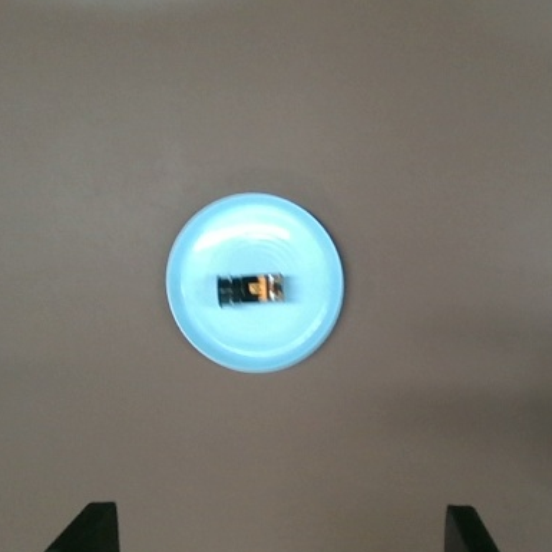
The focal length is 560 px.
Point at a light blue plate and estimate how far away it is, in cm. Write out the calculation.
Position in the image: (244, 234)
Opposite edges: (255, 194), (255, 372)
Apparent span = 372 - 194 = 178 px
Actual span ≈ 18.6 cm
Distance = focal length × actual span / apparent span = 560 × 18.6 / 178 = 58.5 cm
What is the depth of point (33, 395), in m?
0.621
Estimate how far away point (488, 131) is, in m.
0.568
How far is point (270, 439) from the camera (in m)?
0.615
